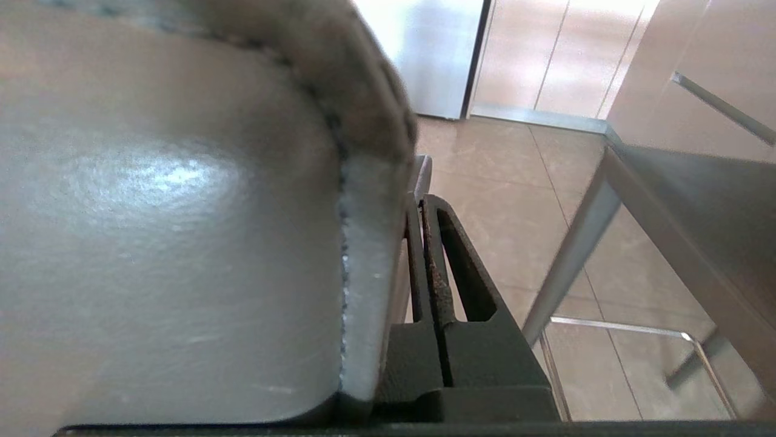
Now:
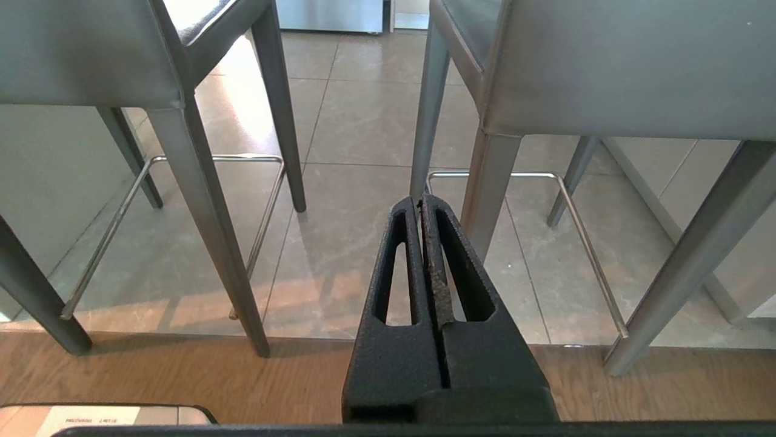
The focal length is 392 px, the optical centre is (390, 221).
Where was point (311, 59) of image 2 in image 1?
hidden
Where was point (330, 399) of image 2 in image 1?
out of view
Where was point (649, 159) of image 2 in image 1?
out of view
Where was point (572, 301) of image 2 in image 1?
out of view
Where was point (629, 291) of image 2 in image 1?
out of view
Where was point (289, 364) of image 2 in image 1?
out of view
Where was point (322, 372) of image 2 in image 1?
out of view
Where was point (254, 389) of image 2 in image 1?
out of view
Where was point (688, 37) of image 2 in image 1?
out of view
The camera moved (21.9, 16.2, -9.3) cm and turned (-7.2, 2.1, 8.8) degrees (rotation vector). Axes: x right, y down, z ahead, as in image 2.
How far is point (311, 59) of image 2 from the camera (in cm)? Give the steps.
Match in image 1: hidden, so can't triangulate
Estimated depth ~ 177.0 cm
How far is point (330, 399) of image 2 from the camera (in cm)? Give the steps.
Match in image 1: out of view, so can't triangulate
Estimated depth ~ 70.9 cm
